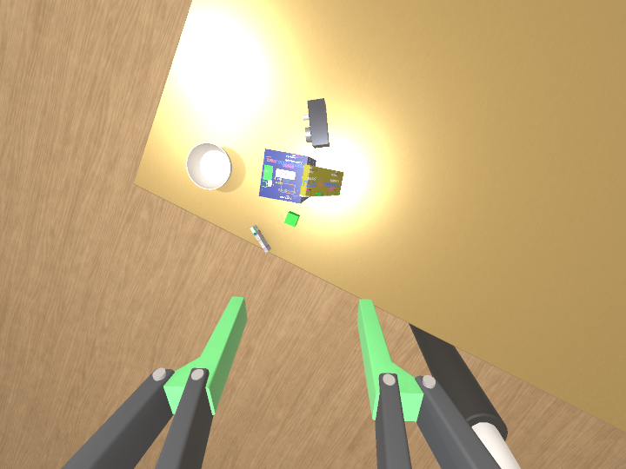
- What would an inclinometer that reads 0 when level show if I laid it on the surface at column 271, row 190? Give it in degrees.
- About 0 deg.
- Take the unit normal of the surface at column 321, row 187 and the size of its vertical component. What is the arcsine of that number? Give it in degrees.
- About 19 deg.
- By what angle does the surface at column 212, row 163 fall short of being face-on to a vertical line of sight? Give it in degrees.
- About 0 deg.
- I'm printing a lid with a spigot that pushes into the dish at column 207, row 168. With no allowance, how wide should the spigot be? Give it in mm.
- About 75 millimetres.
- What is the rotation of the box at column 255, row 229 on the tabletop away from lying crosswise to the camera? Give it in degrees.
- About 59 deg.
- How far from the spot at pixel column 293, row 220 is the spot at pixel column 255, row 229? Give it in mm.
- About 72 millimetres.
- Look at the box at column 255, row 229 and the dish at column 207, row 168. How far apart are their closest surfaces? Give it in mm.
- About 87 millimetres.
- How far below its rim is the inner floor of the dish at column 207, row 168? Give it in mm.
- About 28 millimetres.
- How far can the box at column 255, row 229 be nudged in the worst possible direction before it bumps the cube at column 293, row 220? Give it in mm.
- About 52 millimetres.
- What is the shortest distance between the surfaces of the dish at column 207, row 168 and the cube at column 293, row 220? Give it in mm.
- About 116 millimetres.
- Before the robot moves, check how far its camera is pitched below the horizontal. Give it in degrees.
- About 77 deg.
